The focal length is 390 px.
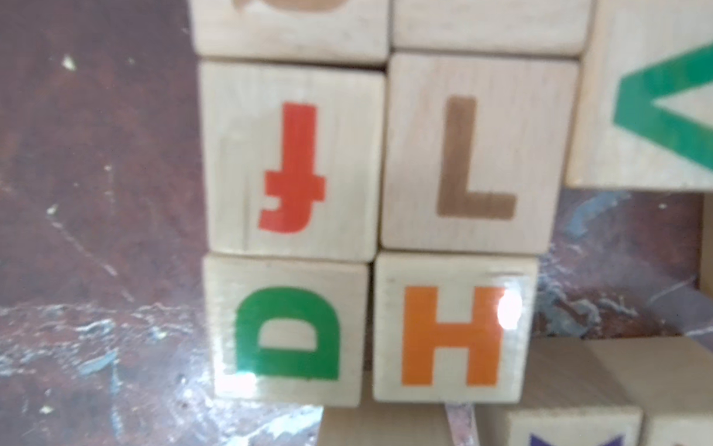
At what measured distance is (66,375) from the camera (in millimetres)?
115

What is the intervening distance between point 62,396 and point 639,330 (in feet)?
0.537

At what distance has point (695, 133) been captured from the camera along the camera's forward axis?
6.2 centimetres

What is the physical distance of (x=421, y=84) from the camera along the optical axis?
0.063 meters

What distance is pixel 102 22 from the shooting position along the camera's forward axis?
0.093m

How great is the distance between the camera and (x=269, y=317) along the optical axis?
0.074 metres

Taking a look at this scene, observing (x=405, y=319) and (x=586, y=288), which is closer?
(x=405, y=319)

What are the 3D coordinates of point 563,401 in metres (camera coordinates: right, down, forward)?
(0.044, 0.036, 0.080)

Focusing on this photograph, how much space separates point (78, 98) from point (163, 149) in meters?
0.021

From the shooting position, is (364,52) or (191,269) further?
(191,269)

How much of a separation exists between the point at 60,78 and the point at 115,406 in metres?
0.082

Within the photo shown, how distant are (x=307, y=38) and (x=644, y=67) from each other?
53mm

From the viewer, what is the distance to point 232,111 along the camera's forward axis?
2.59 inches

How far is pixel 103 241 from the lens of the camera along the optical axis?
105 millimetres

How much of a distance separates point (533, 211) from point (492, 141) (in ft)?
0.045

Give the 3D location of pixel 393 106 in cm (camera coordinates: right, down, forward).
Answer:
(0.6, -1.7, 6.4)

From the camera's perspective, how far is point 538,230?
6.7 cm

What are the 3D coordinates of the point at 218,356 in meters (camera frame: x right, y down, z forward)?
(-0.026, 0.024, 0.077)

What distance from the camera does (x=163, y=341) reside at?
0.111 m

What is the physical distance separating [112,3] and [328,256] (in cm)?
7.2

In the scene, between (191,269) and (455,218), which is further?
(191,269)
